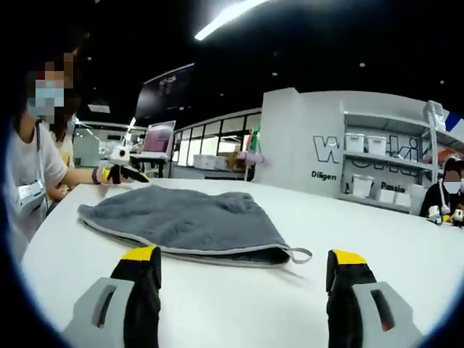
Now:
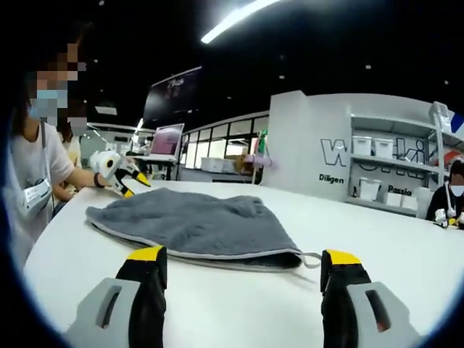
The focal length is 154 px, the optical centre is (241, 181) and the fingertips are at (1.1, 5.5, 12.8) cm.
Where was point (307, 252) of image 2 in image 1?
[295, 248]
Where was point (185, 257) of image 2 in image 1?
[174, 252]
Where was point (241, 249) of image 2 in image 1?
[228, 244]
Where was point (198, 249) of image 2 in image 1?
[186, 244]
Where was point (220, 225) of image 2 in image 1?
[207, 221]
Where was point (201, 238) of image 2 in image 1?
[189, 233]
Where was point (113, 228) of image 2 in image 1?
[104, 225]
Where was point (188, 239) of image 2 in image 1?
[176, 235]
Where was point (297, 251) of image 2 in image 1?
[285, 247]
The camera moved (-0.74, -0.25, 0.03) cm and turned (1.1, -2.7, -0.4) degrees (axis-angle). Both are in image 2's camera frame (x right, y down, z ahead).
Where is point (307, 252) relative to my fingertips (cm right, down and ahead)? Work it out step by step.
In image 1: (295, 248)
Lens distortion: too large to triangulate
Depth ≈ 16.1 cm
Right of the camera ≈ 8.0 cm
Down from the camera ≈ 8.7 cm
Offset = (right, down, depth) - fingertips = (8.0, 8.7, 16.1) - (1.1, 5.5, 12.8) = (6.9, 3.2, 3.3) cm
Between the fingers? no
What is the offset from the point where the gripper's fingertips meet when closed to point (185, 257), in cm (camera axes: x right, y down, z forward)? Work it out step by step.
In image 1: (174, 252)
Lens distortion: too large to triangulate
Depth ≈ 15.4 cm
Right of the camera ≈ -6.4 cm
Down from the camera ≈ 8.7 cm
Offset = (right, down, depth) - fingertips = (-6.4, 8.7, 15.4) - (1.1, 5.5, 12.8) = (-7.5, 3.2, 2.6) cm
Between the fingers? no
